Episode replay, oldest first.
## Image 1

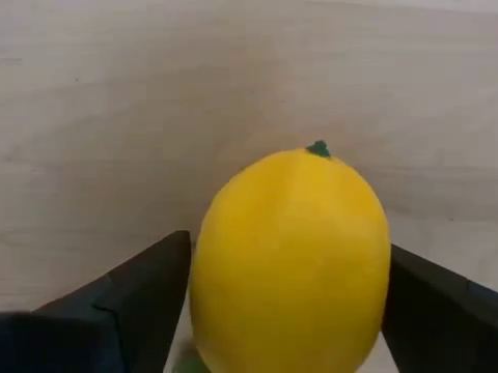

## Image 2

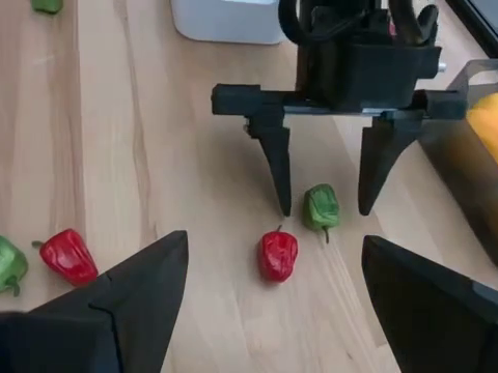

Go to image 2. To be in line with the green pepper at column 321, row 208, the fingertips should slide 0.047m right.
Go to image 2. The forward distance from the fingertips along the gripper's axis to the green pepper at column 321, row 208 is 0.144m.
